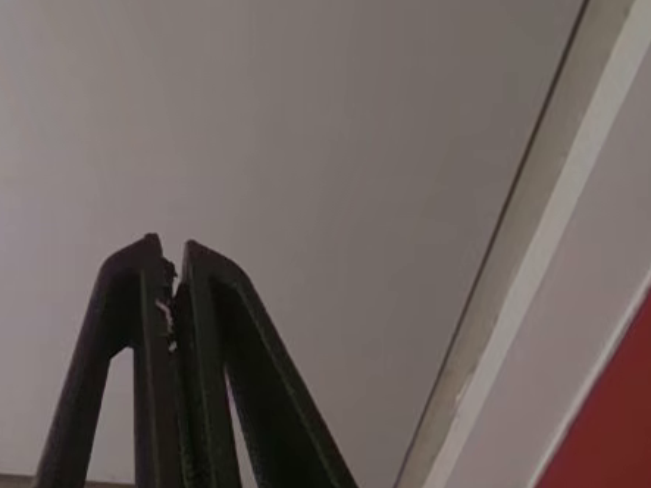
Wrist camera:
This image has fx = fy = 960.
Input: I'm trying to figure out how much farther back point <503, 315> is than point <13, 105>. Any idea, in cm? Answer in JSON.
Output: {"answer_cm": 19.1}
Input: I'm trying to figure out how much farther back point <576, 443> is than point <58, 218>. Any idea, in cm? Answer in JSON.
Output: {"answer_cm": 15.3}
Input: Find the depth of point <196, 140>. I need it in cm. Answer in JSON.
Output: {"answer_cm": 78.8}
